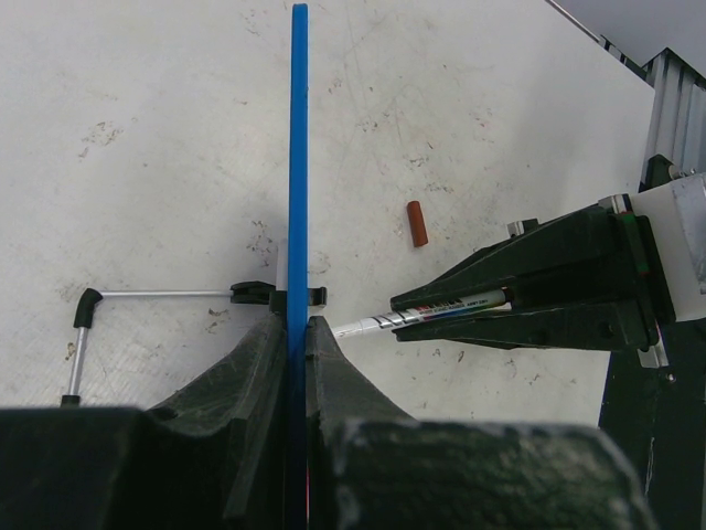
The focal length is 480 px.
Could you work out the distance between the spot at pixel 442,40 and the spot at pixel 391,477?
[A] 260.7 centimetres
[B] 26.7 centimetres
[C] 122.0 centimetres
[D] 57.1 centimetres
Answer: D
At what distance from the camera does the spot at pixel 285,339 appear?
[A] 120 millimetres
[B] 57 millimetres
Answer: A
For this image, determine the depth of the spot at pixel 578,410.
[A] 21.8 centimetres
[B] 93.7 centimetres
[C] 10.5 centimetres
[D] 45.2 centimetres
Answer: D
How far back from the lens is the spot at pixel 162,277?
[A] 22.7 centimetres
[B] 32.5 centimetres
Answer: B
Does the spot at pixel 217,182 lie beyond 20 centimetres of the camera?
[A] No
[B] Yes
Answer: B
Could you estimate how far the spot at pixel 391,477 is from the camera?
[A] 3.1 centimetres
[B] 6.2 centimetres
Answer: A
